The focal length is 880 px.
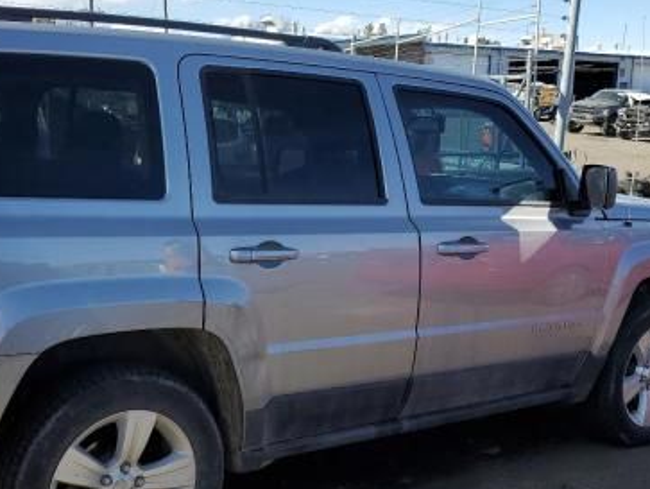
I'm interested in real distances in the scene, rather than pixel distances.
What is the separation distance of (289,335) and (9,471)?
1.13 meters

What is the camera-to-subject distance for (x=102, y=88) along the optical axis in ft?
9.89

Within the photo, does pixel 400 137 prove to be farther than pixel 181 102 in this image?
Yes

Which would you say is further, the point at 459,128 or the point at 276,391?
the point at 459,128

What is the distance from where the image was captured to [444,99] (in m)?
4.14

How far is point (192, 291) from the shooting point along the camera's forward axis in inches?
119

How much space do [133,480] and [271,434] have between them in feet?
2.04

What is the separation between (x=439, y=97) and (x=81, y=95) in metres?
1.77

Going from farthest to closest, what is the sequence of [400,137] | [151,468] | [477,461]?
[477,461] > [400,137] > [151,468]

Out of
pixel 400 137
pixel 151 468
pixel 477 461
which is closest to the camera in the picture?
pixel 151 468

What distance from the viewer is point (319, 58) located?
3689 millimetres

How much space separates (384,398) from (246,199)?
1095 millimetres

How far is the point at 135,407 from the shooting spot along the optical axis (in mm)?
2939

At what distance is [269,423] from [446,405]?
101 cm

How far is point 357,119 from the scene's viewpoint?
3.76m

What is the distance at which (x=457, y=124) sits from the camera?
4184 millimetres

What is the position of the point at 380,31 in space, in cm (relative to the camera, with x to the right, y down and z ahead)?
(111, -439, 1893)

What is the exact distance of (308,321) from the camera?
3.38 m

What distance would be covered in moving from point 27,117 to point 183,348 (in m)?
0.98

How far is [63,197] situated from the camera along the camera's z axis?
112 inches

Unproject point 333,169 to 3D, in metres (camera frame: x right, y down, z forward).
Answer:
(0.03, -0.30, 3.63)

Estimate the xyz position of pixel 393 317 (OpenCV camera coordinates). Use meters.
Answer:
(0.28, 0.30, 3.68)

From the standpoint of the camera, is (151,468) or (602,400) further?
(602,400)
